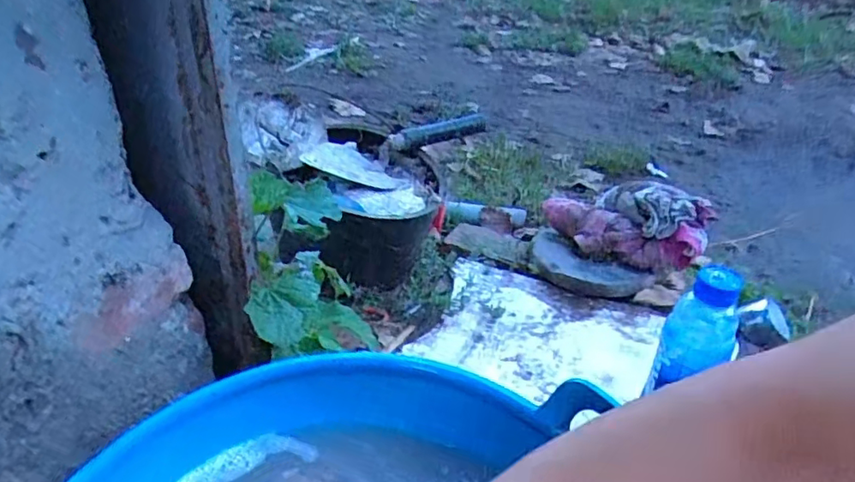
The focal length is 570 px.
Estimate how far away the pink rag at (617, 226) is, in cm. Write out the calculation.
Opposite edges: (543, 201), (708, 242)
Actual size ≈ 27.4 cm
Size in pixels = sqrt((708 - 543)^2 + (242 - 201)^2) = 170 px
Depth = focal length * actual size / size in pixels = 570 * 27.4 / 170 = 91.9 cm
